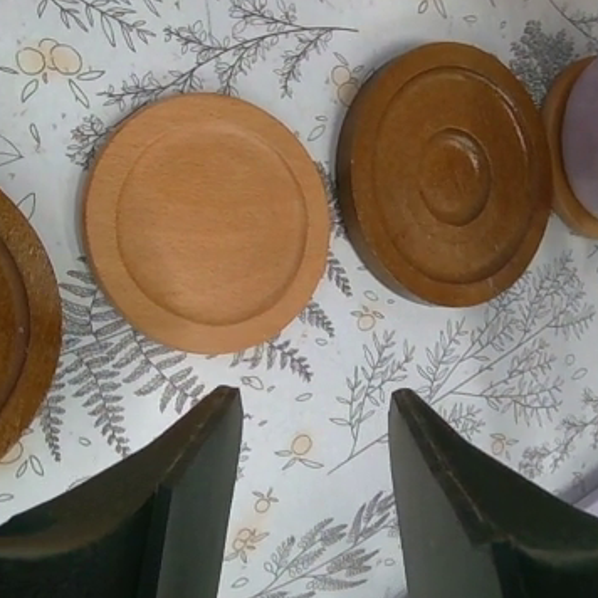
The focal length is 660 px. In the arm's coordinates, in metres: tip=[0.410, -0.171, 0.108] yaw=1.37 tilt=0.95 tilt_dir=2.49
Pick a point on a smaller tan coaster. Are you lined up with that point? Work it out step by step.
Smaller tan coaster: at (568, 207)
Going straight down, the gripper lands at: (177, 356)
Error right in the picture ~ 0.190 m
Error up in the picture ~ 0.061 m
Picture right, in the arm's axes = (cos(yaw), sin(yaw)) = (cos(1.37), sin(1.37)) = (0.199, 0.980)
Picture up, in the arm's axes = (-sin(yaw), cos(yaw)) = (-0.980, 0.199)
Move = error right * picture right + error up * picture up = 0.190 * (0.199, 0.980) + 0.061 * (-0.980, 0.199) = (-0.022, 0.198) m
Goal = tip + move = (0.410, -0.171) + (-0.022, 0.198) = (0.388, 0.027) m
Distance to move = sqrt((-0.022)**2 + 0.198**2) = 0.199 m
Lined up (within 0.02 m)? 0.199 >= 0.02, so no
